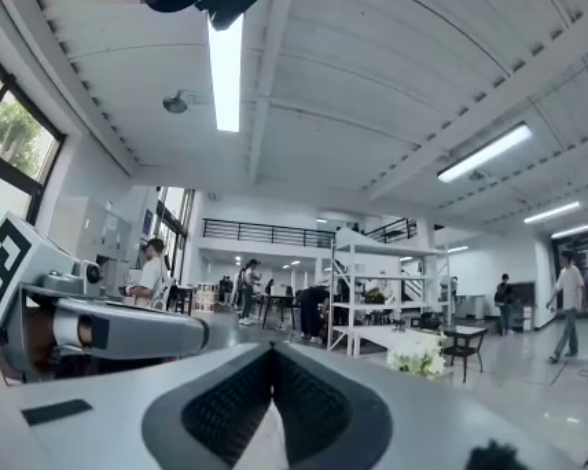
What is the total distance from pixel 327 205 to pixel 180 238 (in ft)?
12.632

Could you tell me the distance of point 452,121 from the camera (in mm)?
1834

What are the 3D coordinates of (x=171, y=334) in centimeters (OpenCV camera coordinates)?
(-9.8, 8.1, 14.0)

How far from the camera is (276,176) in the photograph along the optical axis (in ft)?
10.819

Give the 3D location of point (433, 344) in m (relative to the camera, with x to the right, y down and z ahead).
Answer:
(0.393, 0.299, 0.484)

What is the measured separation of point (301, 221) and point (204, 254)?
2.783m

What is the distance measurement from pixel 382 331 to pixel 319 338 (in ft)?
4.784

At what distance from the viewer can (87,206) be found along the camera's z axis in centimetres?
141.2

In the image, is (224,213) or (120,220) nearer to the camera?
(120,220)

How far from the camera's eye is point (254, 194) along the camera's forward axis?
3.154 m

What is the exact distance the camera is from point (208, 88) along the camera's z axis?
163.7 centimetres

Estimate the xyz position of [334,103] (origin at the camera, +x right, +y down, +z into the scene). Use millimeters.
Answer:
(418, -1295, 1855)

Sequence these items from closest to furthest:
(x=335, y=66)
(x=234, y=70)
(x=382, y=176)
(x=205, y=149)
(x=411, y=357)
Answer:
(x=411, y=357) < (x=234, y=70) < (x=335, y=66) < (x=205, y=149) < (x=382, y=176)

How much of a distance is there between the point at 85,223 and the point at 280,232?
13.902ft

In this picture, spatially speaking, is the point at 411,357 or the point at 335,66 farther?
the point at 335,66

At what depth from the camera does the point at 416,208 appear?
395.2cm

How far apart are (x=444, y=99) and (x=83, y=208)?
142.22 inches

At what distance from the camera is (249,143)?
2.503 meters

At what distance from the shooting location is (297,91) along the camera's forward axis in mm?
1731

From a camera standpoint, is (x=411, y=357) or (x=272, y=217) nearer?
(x=411, y=357)

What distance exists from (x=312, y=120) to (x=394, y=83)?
90.2 centimetres

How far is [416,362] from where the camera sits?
1.573ft

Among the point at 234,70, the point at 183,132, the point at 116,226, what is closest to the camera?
the point at 234,70
